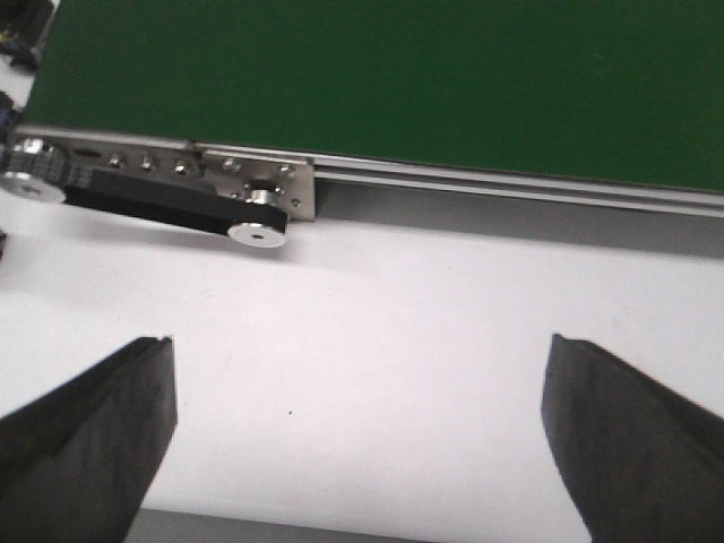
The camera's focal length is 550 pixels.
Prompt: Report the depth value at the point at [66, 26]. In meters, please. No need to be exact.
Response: Depth: 0.26 m.

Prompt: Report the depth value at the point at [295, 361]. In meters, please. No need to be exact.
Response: Depth: 0.28 m.

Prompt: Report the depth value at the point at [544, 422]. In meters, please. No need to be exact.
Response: Depth: 0.11 m.

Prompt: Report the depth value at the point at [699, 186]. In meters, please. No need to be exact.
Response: Depth: 0.24 m.

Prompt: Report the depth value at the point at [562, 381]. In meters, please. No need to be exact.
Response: Depth: 0.10 m.

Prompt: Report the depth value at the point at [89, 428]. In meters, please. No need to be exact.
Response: Depth: 0.07 m.

